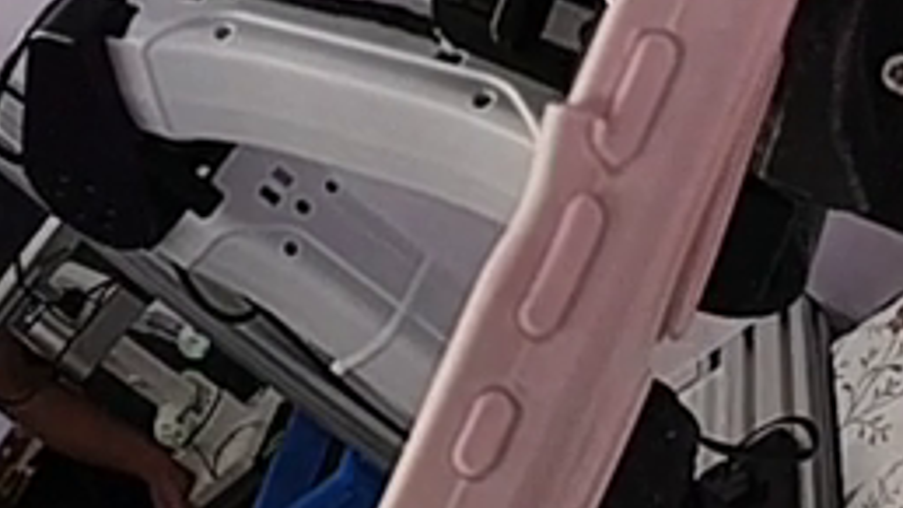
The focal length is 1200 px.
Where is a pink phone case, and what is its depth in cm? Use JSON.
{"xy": [607, 250], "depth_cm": 9.1}
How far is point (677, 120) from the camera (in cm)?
9.2
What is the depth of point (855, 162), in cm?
19.0
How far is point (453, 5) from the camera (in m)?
0.320
